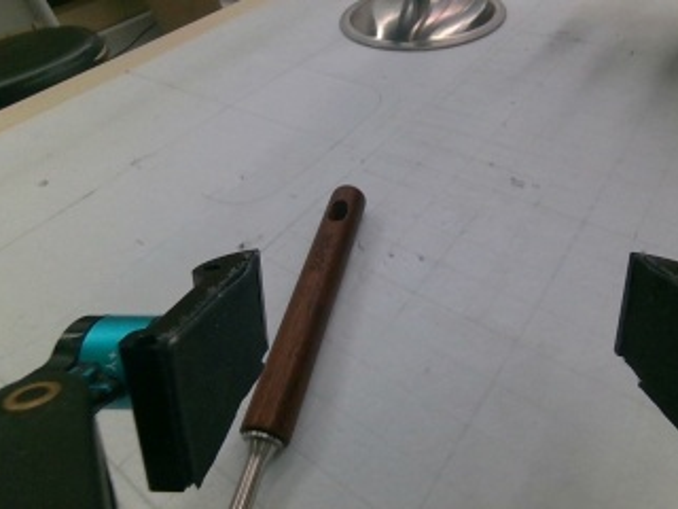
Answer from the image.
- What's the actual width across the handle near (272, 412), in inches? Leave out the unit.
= 0.6
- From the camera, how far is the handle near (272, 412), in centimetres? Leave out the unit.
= 15.3
